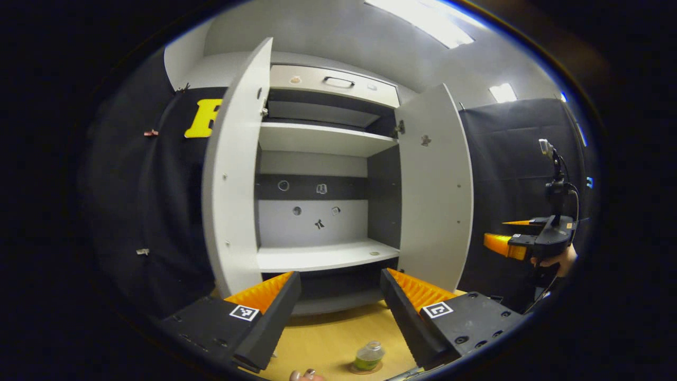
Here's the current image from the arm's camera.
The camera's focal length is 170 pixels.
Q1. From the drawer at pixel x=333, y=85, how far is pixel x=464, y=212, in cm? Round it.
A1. 60 cm

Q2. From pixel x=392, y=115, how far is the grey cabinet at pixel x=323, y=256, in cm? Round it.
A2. 65 cm

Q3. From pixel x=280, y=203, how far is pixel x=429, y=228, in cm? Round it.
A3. 57 cm

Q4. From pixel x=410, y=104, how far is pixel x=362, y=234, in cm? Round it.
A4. 68 cm

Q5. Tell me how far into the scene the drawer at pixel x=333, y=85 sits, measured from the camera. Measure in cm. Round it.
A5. 48 cm

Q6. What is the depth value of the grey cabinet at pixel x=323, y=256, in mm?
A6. 531 mm

